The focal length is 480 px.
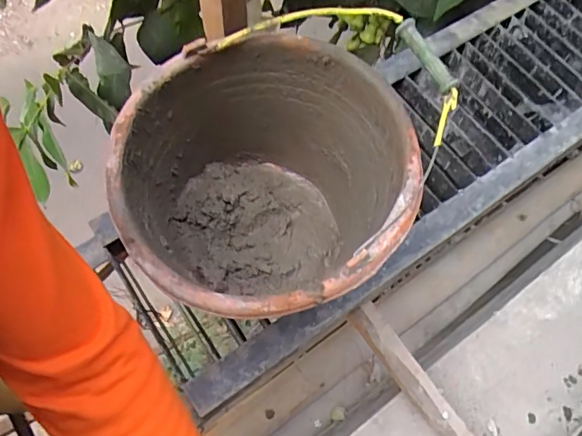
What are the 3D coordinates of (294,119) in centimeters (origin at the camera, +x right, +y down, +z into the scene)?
(0.4, -11.5, 55.7)

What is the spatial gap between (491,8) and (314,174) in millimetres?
453

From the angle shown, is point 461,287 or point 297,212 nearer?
point 297,212

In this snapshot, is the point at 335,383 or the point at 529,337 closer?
the point at 529,337

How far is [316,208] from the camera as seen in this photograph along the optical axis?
609 mm

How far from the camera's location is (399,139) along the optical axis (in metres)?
0.45

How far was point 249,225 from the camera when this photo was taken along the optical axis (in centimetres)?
55.4

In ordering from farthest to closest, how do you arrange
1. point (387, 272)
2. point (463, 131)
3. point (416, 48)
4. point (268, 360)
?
point (463, 131) → point (387, 272) → point (268, 360) → point (416, 48)

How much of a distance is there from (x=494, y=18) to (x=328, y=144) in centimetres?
43.7

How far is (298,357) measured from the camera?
37.13 inches

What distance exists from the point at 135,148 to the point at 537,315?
629 millimetres

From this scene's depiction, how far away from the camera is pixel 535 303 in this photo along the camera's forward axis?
2.401 ft

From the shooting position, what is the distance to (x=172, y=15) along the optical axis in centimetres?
106.9

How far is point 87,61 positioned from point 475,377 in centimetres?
103.9

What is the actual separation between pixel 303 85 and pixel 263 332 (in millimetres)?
280

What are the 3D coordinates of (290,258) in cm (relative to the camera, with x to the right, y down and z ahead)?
(0.0, 4.4, 51.9)

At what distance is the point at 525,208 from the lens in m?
0.97

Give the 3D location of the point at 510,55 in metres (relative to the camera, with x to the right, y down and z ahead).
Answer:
(0.356, -0.264, 0.774)

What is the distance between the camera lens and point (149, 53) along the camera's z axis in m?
0.94

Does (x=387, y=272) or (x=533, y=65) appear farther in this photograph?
(x=533, y=65)

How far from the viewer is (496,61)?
2.533 ft

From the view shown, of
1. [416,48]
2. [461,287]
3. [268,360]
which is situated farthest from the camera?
[461,287]

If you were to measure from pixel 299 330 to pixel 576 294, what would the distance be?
1.556 feet
